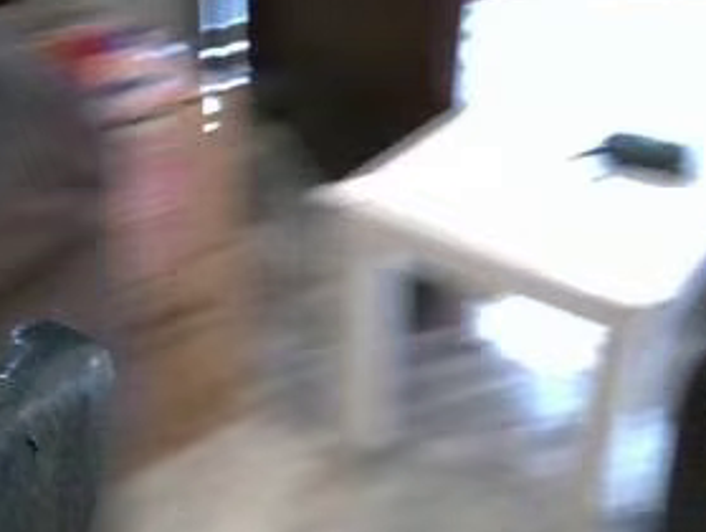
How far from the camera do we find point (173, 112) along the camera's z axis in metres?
1.019

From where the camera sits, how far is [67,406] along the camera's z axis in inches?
3.30

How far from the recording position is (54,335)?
9.3cm

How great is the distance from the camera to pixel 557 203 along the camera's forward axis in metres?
1.005

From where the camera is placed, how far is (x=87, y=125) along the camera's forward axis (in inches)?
31.14

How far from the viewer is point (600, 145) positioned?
109.6 cm

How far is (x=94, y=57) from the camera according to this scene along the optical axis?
97.7 centimetres

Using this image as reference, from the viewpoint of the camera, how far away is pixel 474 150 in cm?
110.7
